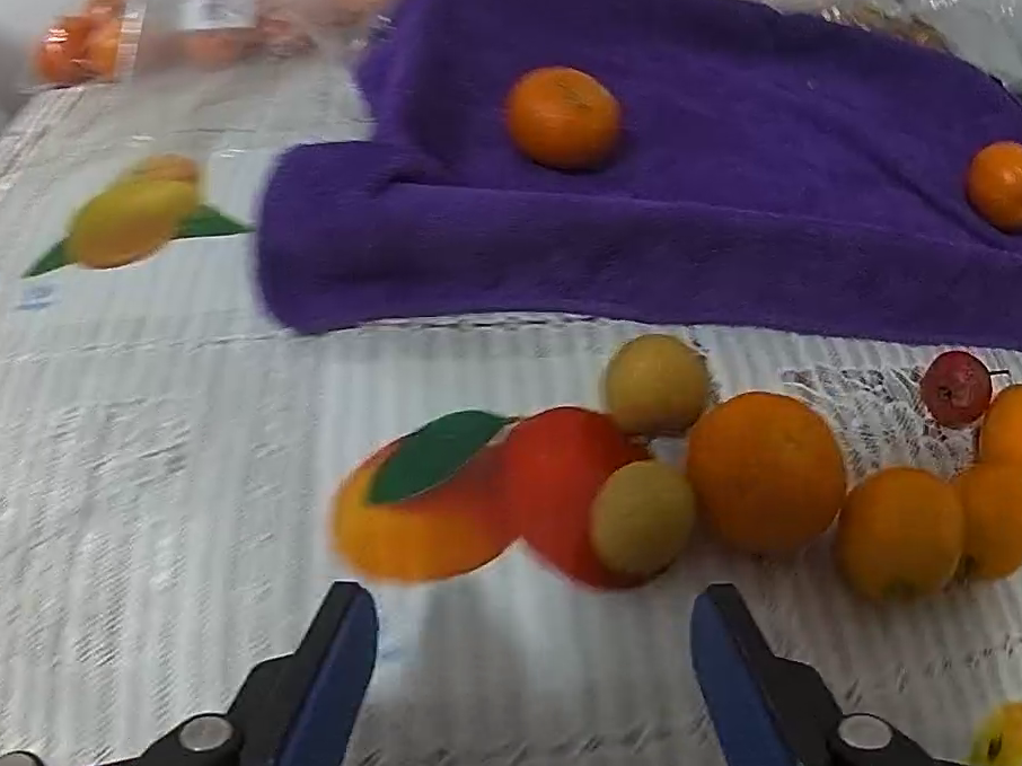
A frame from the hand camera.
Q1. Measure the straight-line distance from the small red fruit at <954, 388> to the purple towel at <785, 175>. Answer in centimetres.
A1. Best guess: 12.1 cm.

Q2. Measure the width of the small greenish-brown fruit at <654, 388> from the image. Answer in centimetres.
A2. Roughly 2.7 cm.

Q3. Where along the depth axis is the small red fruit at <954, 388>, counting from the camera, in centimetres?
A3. I'd say 18.7 cm.

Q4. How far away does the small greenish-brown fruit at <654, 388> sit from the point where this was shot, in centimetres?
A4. Maybe 17.0 cm.

